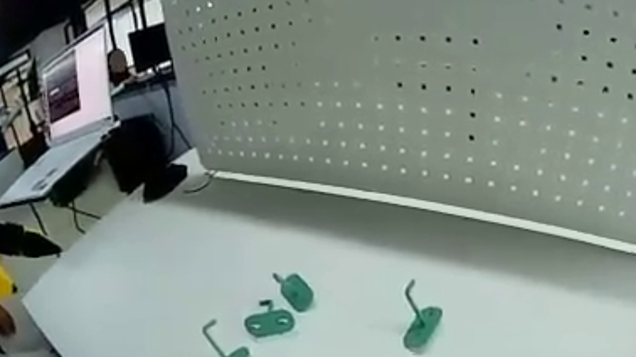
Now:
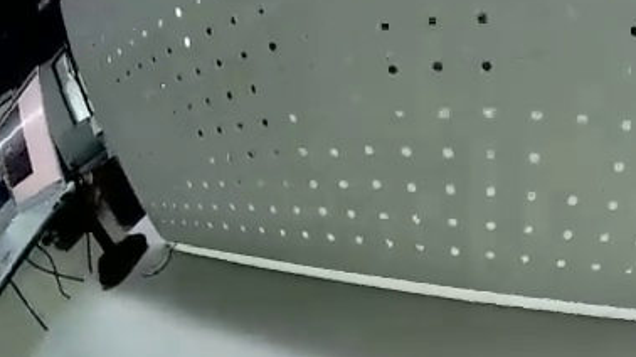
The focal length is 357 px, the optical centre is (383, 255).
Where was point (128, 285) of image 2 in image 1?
[170, 198]
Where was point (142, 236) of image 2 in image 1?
[183, 166]
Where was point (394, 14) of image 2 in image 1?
[403, 33]
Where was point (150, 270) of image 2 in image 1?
[191, 188]
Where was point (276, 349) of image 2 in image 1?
[298, 231]
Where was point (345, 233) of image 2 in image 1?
[355, 160]
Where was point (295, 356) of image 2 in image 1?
[311, 234]
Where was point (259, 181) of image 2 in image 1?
[304, 121]
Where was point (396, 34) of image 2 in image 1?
[403, 44]
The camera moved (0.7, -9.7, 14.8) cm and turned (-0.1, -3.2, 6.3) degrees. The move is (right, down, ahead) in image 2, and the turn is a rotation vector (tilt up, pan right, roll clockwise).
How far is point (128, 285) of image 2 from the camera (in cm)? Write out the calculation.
Match in image 1: (170, 198)
Lens distortion: too large to triangulate
Depth ≈ 38.9 cm
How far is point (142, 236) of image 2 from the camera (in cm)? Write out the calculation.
Match in image 1: (183, 166)
Lens distortion: too large to triangulate
Depth ≈ 44.4 cm
